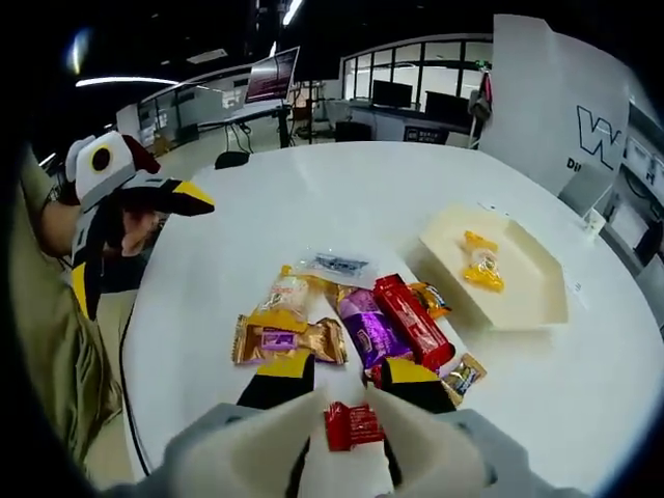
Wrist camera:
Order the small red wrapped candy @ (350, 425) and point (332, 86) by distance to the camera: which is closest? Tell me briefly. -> The small red wrapped candy @ (350, 425) is closer.
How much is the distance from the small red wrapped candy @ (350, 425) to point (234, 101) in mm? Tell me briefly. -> Just about 5438 millimeters.
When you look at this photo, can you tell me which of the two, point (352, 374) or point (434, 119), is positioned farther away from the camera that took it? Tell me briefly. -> That would be point (434, 119).
